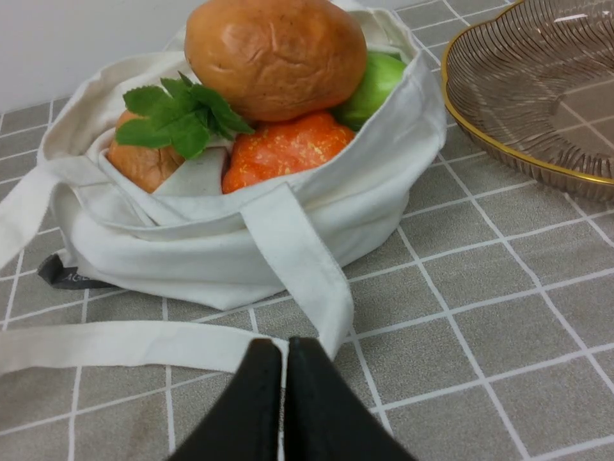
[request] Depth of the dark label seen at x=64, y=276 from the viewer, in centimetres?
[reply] 33.5 centimetres
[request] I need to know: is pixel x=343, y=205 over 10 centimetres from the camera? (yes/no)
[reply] yes
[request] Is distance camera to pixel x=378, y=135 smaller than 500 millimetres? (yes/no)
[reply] yes
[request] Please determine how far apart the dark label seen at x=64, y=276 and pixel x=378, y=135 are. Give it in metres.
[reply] 0.201 metres
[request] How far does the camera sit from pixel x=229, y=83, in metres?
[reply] 0.276 metres
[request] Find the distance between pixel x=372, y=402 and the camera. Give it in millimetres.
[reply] 264 millimetres
